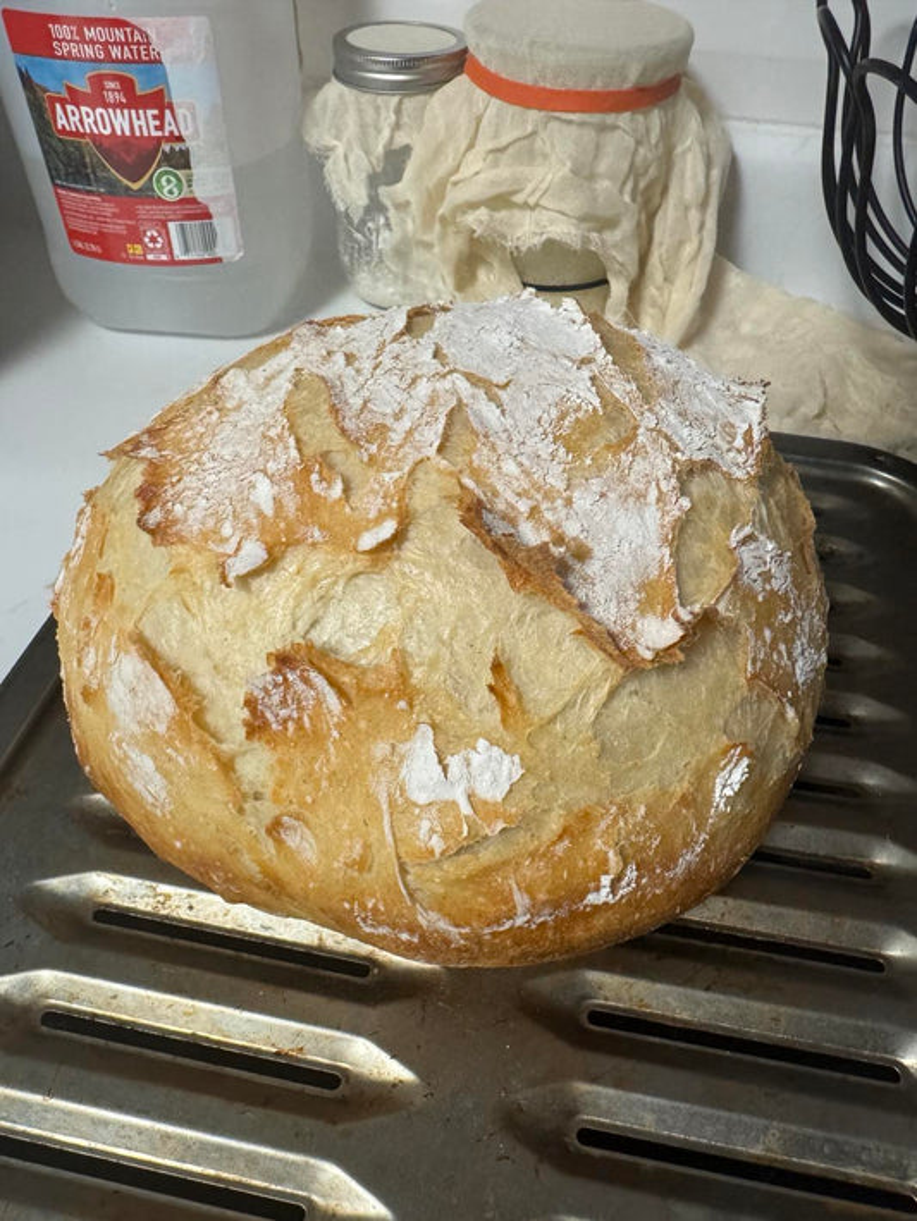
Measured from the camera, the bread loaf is 22.3 inches away.
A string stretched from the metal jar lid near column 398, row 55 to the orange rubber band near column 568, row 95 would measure 4.3 inches.
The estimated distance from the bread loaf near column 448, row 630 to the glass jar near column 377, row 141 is 14.8 inches.
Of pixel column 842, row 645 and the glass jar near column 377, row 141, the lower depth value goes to pixel column 842, row 645.
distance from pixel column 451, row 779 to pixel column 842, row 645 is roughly 8.4 inches
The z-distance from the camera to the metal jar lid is 32.4 inches.
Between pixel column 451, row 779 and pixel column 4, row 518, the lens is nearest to pixel column 451, row 779.
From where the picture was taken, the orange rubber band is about 30.0 inches away.
